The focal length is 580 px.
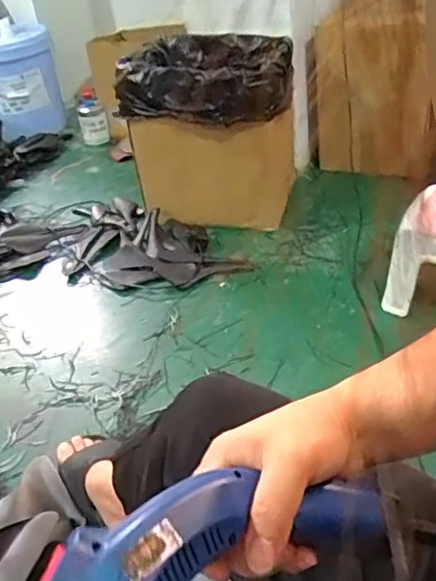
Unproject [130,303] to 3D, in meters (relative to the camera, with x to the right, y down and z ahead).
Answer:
(-0.193, 0.028, 1.297)

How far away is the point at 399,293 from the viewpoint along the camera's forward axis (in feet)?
3.776

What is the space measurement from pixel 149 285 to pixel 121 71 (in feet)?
1.572

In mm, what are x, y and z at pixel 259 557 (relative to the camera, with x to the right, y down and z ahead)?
(21, 134, 302)

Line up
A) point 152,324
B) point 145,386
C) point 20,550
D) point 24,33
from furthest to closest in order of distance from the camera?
point 24,33, point 152,324, point 145,386, point 20,550

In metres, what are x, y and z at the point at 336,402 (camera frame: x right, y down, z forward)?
(0.073, 0.069, 0.363)

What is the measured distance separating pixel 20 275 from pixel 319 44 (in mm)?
948

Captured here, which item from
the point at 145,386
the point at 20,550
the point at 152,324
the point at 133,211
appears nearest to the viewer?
the point at 20,550

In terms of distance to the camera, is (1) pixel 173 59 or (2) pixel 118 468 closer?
(2) pixel 118 468

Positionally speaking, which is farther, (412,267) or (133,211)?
(133,211)

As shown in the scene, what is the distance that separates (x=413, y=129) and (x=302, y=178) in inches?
12.25

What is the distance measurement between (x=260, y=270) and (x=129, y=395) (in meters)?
0.436

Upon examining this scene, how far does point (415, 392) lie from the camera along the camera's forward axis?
1.213 ft

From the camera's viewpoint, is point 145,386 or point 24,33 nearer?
point 145,386

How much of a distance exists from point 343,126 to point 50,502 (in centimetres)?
113.6

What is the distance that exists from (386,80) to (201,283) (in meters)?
0.705

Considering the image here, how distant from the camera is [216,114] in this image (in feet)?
4.148

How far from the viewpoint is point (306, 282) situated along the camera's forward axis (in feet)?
4.225

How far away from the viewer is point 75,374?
1140 mm

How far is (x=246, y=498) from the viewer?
1.019 feet

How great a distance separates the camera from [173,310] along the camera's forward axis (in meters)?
1.260

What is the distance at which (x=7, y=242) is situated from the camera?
4.739 feet

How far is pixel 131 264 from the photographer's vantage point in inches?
54.66
